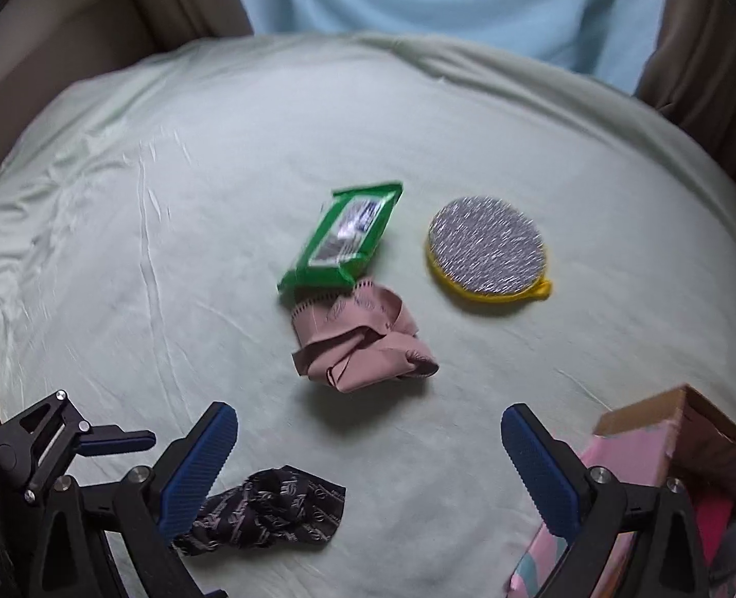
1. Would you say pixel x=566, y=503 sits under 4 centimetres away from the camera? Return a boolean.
false
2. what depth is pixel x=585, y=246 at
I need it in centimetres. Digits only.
24.9
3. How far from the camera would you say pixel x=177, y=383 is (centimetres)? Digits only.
22.7
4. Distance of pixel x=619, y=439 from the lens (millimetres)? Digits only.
134
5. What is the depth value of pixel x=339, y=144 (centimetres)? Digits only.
32.9
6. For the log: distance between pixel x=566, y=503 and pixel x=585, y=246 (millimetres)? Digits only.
269
